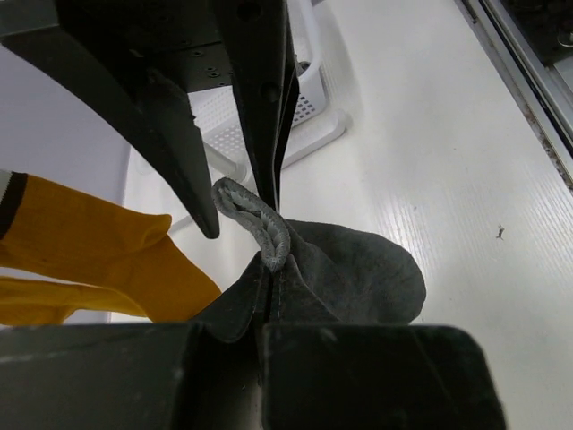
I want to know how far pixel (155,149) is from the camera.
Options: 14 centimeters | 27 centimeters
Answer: 14 centimeters
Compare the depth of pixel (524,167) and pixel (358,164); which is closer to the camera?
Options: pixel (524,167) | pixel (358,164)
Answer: pixel (524,167)
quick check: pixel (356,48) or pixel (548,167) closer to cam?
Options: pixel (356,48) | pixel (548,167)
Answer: pixel (548,167)
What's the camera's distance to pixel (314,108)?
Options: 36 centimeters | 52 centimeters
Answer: 52 centimeters
